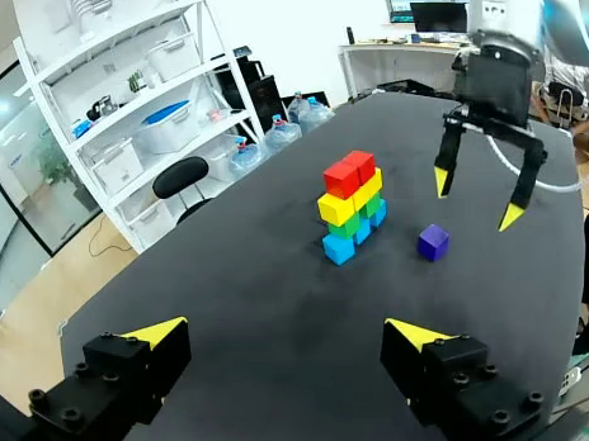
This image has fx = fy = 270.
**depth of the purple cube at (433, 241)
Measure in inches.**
About 11.5 in.

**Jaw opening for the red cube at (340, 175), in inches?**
About 1.6 in.

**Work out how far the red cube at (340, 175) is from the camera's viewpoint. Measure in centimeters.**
About 29.4 cm.

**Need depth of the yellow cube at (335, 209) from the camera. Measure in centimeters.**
About 30.4 cm.

